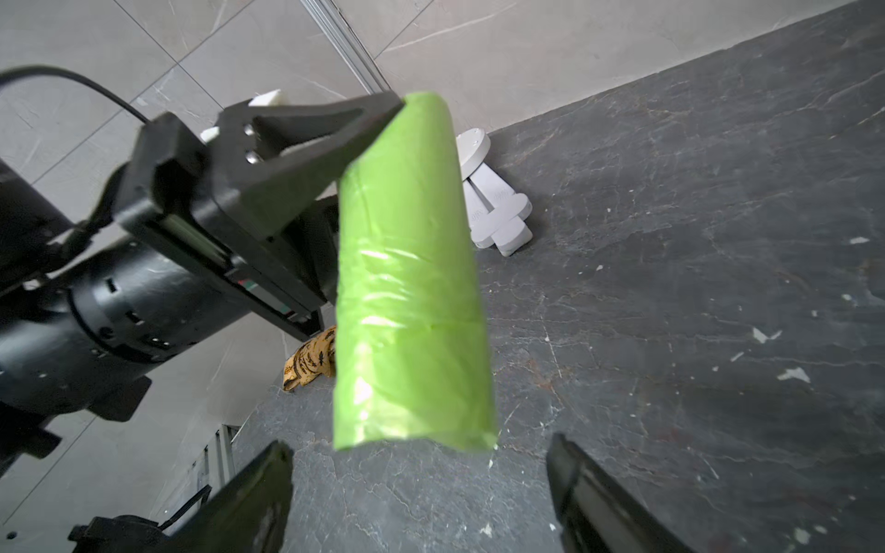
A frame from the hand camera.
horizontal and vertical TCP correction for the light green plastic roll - 11 mm to the left; 40 mm up
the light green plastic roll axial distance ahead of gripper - 19 mm
